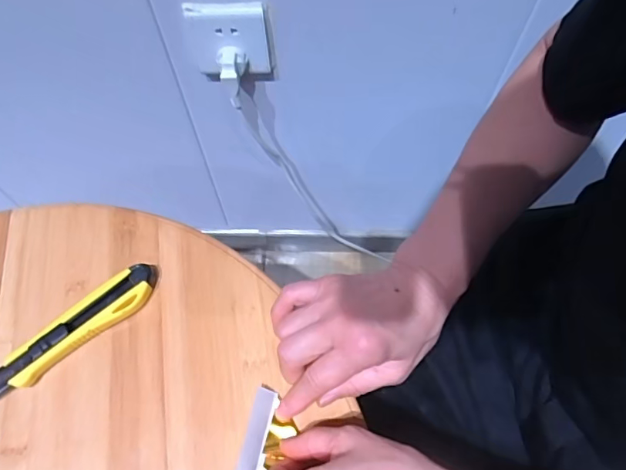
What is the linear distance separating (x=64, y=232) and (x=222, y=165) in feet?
1.110

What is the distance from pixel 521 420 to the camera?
0.401 metres

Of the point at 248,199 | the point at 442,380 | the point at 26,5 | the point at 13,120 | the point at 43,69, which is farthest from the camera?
the point at 248,199

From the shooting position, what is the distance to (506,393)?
407 millimetres

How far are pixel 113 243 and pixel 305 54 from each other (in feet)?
1.105

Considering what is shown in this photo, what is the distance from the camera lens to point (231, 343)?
14.79 inches

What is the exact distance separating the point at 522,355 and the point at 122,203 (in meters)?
0.698

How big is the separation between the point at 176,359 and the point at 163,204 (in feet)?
1.741

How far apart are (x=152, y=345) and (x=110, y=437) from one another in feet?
0.241

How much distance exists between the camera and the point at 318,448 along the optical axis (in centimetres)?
31.2

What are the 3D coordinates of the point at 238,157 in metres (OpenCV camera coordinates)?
(-0.116, -0.119, 0.712)

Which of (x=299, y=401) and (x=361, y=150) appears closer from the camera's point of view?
(x=299, y=401)

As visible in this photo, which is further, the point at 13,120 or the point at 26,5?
the point at 13,120

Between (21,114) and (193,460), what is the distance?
590 mm

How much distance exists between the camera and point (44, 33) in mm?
566

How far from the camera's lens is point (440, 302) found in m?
0.342

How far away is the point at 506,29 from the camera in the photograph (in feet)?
1.706

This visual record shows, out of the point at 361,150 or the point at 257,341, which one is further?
the point at 361,150

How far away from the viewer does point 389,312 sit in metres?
0.330

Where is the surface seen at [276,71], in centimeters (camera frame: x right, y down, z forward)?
(-4.5, -19.9, 56.4)

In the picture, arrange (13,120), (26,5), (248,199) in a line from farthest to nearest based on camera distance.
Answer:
1. (248,199)
2. (13,120)
3. (26,5)

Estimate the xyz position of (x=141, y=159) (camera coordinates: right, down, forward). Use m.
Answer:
(-0.284, -0.125, 0.753)

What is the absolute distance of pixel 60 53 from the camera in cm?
59.2
